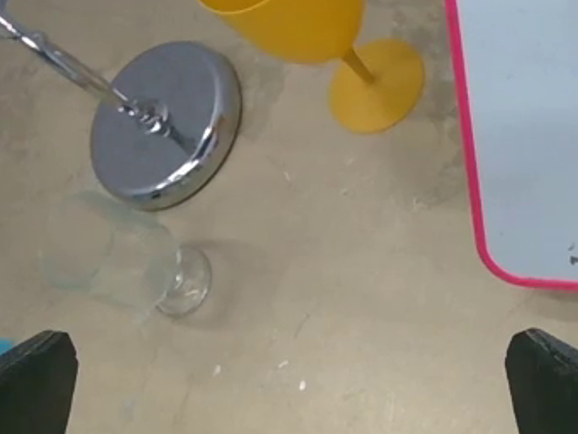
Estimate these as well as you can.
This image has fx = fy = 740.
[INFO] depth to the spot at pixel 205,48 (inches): 24.3
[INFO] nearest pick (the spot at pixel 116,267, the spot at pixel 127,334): spot at pixel 116,267
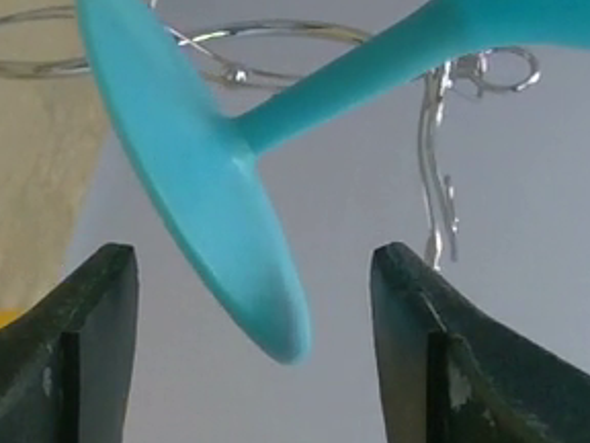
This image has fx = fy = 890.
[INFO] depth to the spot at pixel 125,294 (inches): 5.2
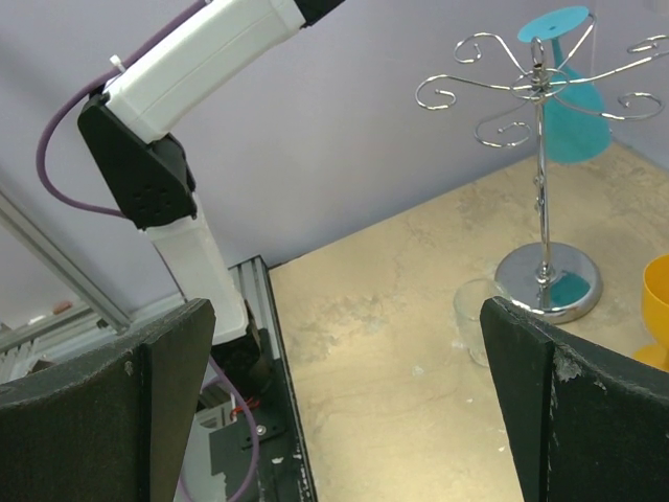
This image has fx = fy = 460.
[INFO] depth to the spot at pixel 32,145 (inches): 27.6
